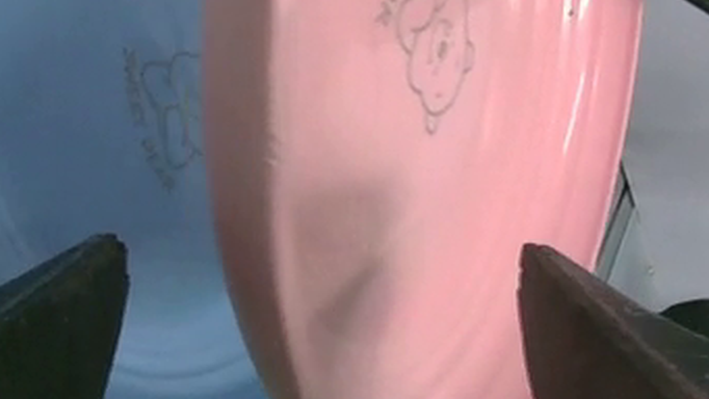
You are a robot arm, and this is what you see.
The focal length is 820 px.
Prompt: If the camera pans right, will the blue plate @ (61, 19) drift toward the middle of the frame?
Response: no

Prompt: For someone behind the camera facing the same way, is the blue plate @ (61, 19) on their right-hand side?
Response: no

